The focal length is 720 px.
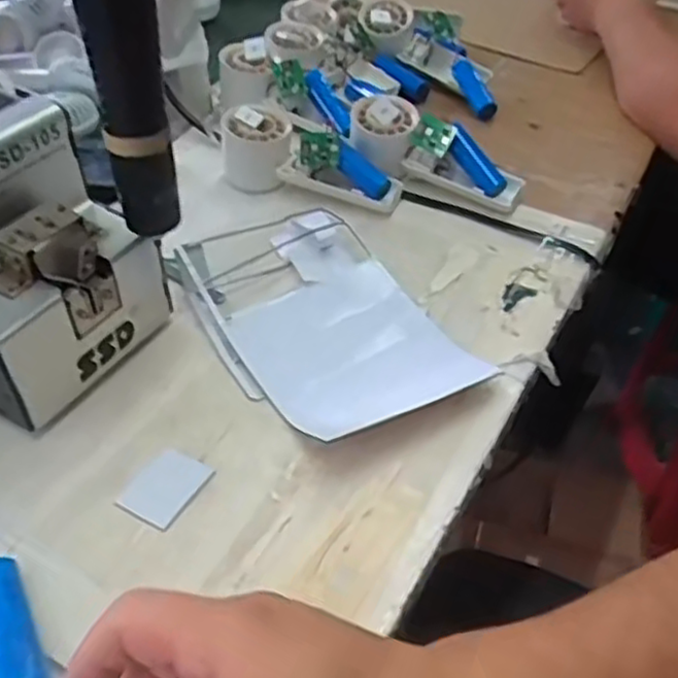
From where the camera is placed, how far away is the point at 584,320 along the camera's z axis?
4.646ft

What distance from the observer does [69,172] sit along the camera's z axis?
1.523ft

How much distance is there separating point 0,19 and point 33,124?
0.465 meters

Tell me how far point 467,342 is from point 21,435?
292 mm

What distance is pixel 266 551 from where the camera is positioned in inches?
15.18

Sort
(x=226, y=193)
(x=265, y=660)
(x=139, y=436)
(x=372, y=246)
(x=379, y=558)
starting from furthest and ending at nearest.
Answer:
(x=226, y=193) > (x=372, y=246) > (x=139, y=436) > (x=379, y=558) > (x=265, y=660)

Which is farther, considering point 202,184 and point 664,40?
point 664,40

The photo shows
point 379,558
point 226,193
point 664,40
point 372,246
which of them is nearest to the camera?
point 379,558

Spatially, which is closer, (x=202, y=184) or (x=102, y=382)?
(x=102, y=382)

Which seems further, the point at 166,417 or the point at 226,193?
the point at 226,193

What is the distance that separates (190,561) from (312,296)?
0.214 m

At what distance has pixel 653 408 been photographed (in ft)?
4.297

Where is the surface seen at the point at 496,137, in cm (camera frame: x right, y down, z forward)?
(15.1, -19.4, 69.4)

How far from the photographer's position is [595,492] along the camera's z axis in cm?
94.3

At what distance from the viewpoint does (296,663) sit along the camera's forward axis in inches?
9.32

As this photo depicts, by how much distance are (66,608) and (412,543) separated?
178mm

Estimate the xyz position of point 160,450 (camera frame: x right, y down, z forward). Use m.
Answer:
(-0.106, 0.067, 0.436)

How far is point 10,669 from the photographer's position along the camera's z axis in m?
0.326

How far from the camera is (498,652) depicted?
0.863 feet

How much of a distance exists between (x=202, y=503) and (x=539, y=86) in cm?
57.8

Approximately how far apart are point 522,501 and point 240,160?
1.915ft

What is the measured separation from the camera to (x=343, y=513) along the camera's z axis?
0.401 m

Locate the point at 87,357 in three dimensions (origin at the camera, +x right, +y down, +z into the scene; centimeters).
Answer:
(-15.5, 1.1, 45.6)
